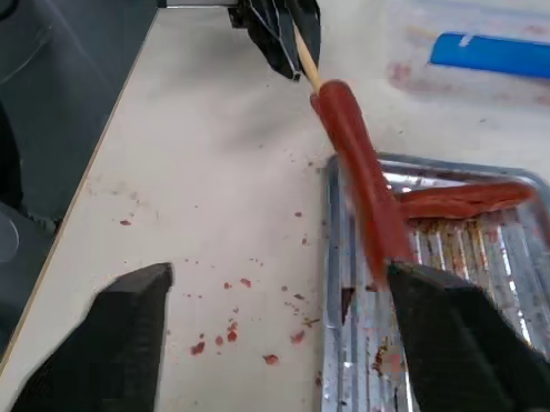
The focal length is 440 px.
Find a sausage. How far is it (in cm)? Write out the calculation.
Location: (468, 200)
Endpoints: (465, 186), (468, 218)
Span in pixels = sqrt((468 - 465)**2 + (218 - 186)**2) = 32 px
Physical span ~ 1.8 cm
Distance from the camera = focal length * physical span / span in pixels = 440 * 1.8 / 32 = 24.8 cm
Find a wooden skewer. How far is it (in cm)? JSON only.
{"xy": [307, 61], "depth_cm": 24.1}
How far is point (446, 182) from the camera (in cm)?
26.8
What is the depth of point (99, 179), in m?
0.26
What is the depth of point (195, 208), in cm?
25.3
